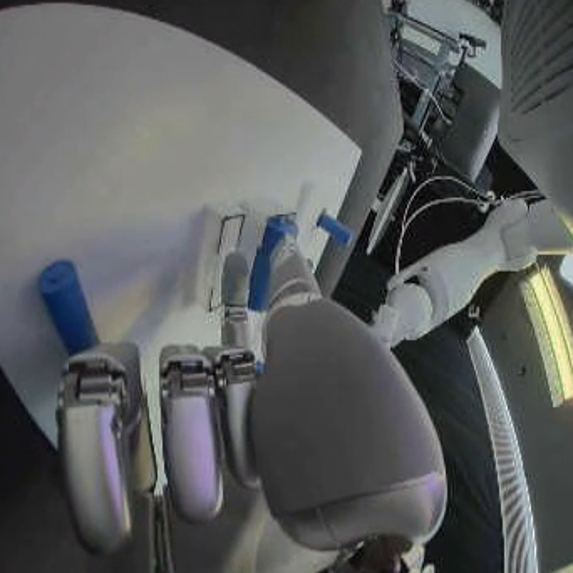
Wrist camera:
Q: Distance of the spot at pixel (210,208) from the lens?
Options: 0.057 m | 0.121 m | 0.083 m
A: 0.121 m
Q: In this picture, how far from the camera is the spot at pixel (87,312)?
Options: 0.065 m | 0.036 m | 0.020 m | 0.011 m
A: 0.065 m
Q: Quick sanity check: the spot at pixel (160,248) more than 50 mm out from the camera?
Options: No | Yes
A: Yes
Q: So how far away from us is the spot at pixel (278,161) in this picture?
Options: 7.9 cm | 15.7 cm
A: 15.7 cm
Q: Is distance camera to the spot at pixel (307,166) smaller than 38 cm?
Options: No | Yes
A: Yes
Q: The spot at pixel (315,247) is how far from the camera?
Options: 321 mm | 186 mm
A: 321 mm
